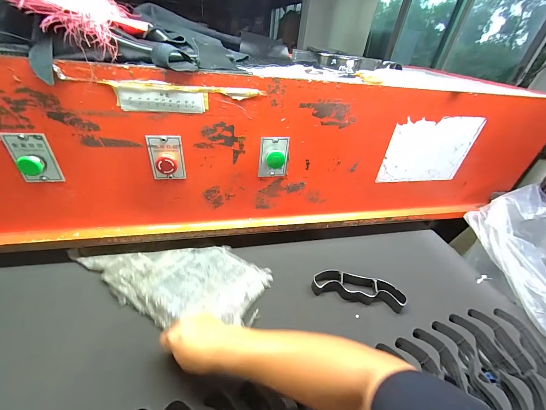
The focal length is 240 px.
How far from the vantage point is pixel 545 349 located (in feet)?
1.60

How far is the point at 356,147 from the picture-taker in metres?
0.55

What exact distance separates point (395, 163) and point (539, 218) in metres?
0.36

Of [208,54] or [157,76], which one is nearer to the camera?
[157,76]

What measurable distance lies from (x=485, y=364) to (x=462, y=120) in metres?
0.53

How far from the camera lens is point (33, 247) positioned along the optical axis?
0.51 m

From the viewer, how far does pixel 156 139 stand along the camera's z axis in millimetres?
446

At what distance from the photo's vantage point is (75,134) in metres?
0.42

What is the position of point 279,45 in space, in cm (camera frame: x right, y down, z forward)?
(1.9, -48.1, 73.4)

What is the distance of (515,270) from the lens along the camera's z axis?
0.55 metres

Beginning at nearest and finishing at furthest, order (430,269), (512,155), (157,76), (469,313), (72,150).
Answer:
(157,76), (72,150), (469,313), (430,269), (512,155)

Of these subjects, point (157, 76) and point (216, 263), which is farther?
point (216, 263)

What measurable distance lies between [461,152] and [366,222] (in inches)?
11.36

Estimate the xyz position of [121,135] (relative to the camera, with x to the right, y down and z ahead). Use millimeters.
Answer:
(-269, -123, 431)

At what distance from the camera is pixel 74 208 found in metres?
0.49

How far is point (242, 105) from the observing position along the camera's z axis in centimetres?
44.3

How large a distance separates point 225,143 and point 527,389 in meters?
0.70

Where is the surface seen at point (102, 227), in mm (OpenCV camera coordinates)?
(-370, 49, 529)

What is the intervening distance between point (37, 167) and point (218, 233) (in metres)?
0.35

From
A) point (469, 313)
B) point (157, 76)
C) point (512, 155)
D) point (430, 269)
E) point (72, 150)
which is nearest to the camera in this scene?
point (157, 76)

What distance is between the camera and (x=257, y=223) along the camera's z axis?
1.983 feet

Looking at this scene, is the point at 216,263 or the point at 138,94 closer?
the point at 138,94

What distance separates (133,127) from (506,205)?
34.39 inches
